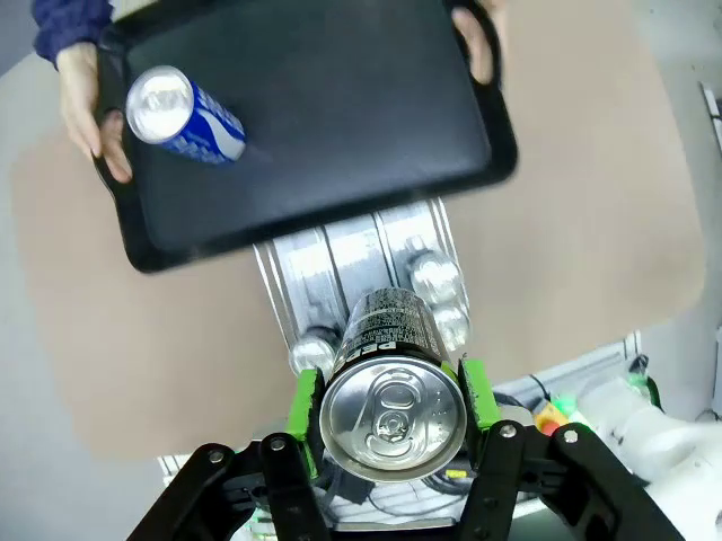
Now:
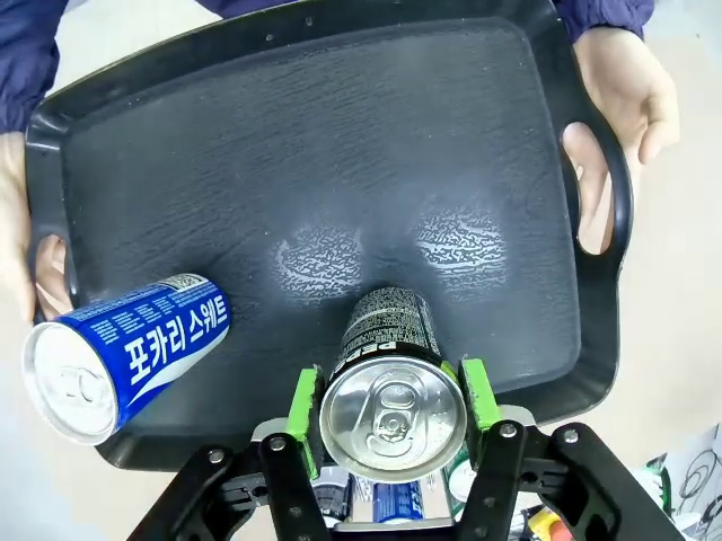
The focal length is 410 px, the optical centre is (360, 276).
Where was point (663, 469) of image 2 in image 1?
[648, 377]
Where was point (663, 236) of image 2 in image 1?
[588, 126]
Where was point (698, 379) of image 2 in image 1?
[652, 256]
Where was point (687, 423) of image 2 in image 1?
[652, 300]
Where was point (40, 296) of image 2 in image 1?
[99, 145]
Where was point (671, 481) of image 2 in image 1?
[659, 390]
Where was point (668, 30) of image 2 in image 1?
out of view
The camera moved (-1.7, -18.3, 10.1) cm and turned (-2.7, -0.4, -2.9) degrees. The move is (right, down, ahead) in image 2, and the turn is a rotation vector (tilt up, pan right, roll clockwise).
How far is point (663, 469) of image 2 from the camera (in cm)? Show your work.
Same point in image 1: (648, 377)
Lens distortion: too large to triangulate
Depth by eye ≈ 59.5 cm
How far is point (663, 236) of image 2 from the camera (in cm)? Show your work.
Same point in image 1: (588, 126)
Lens distortion: too large to triangulate
Depth by eye ≈ 40.9 cm
